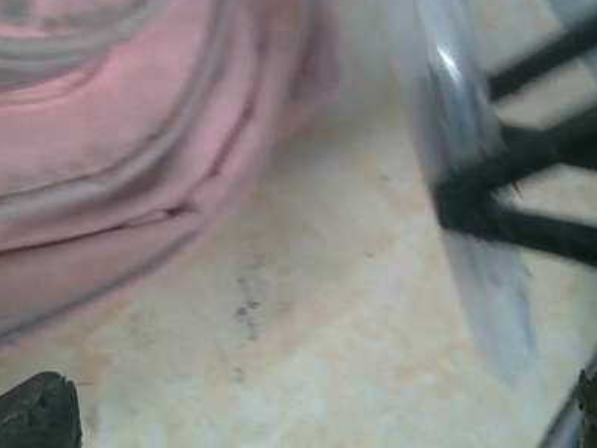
The estimated depth of the spot at pixel (140, 215) from the camera is 16.3 centimetres.
Along the camera's viewing axis, the spot at pixel (211, 181) is 17.3 centimetres out.
Measured from the camera, the closer of the spot at pixel (588, 322) and the spot at pixel (570, 83) is the spot at pixel (588, 322).
Between the spot at pixel (43, 244) and the spot at pixel (32, 368), the nearer to the camera turns out to be the spot at pixel (43, 244).
The distance from the camera to the spot at pixel (183, 332) comes out to 22.9 centimetres.
Straight-line distance, the spot at pixel (570, 83) to the spot at pixel (43, 244): 52.7 centimetres.
From the spot at pixel (32, 368) to the spot at pixel (211, 181) it is 8.5 centimetres.
